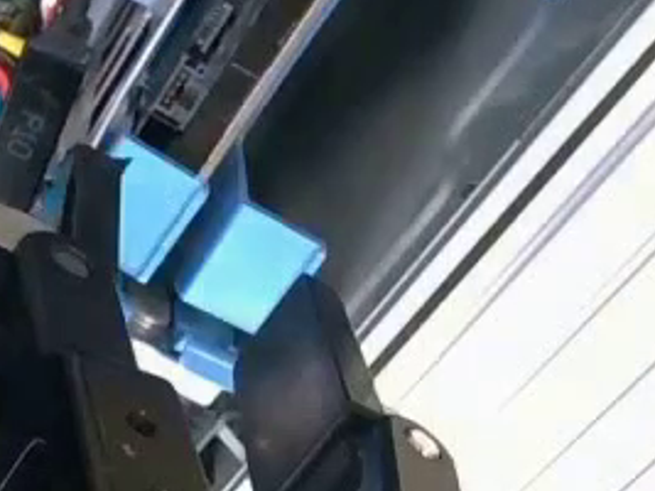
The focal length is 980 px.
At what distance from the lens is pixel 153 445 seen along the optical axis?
87 millimetres

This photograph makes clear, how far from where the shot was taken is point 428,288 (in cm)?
20.3

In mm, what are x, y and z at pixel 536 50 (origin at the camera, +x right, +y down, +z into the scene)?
(42, -40, 212)

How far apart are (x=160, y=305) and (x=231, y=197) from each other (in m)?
0.030

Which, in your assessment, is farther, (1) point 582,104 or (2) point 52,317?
(1) point 582,104

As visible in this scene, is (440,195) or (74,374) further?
(440,195)

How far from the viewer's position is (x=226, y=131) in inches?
7.84

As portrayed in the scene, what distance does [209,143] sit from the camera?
199 millimetres

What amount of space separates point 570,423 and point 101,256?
1.117 ft

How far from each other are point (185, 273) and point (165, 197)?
0.073 feet

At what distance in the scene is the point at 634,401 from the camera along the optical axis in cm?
42.7

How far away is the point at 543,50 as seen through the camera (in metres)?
0.210

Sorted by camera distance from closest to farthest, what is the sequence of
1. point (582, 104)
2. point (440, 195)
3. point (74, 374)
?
point (74, 374) → point (582, 104) → point (440, 195)

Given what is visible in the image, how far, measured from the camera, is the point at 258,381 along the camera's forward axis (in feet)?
0.500

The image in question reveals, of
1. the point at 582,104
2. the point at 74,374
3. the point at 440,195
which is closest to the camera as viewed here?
the point at 74,374

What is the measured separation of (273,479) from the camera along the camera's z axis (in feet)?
0.443

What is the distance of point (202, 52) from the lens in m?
0.191

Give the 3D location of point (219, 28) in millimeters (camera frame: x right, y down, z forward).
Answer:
(-21, -42, 189)

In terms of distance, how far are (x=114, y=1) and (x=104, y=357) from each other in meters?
0.158

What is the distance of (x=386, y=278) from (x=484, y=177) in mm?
30

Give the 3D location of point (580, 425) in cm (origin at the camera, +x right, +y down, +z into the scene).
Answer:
(10.5, 7.7, 43.0)

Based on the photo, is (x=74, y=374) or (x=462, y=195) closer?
(x=74, y=374)
